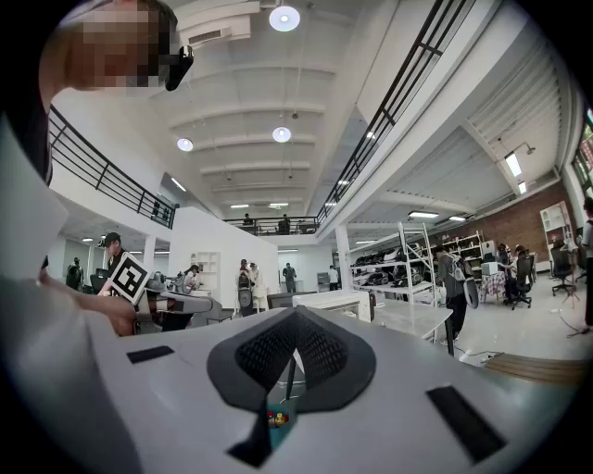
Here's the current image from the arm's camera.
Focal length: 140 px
* **additional distance point (198, 202) beyond point (354, 125):** 6.9 ft.
* **camera range to point (167, 249):** 14.4 ft.
* **camera depth of point (374, 303):** 3.3 ft.
* **depth to point (265, 258):** 14.1 ft.
* **farther from camera (point (324, 115) vs point (410, 205)):** Point (324, 115).
* **3D dist point (198, 202) to point (167, 249):** 10.2 ft.
